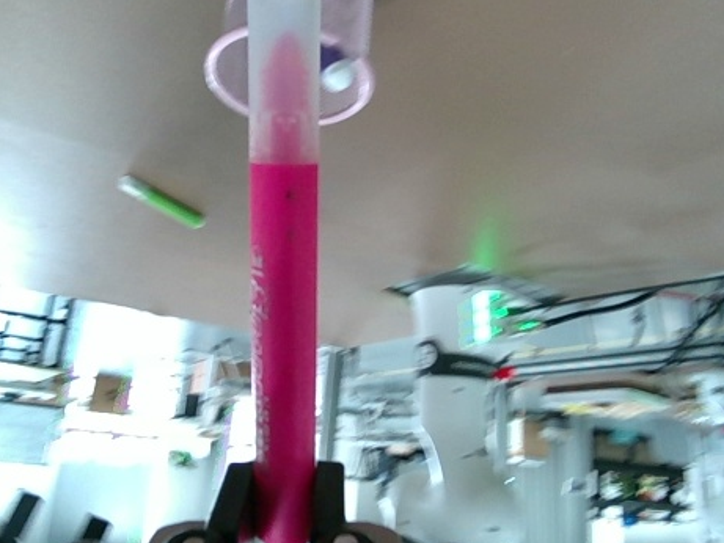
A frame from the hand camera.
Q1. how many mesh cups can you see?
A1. there's one mesh cup.

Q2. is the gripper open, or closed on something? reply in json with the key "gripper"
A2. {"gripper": "closed"}

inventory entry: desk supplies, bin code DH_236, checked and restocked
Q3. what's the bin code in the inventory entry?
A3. the bin code is DH_236.

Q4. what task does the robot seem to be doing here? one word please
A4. tidying

Q5. Determine whether the pink pen at <281, 291> or the surface at <665, 27> is closer to the camera. Reply in plain English.
A5. The pink pen at <281, 291> is nearer.

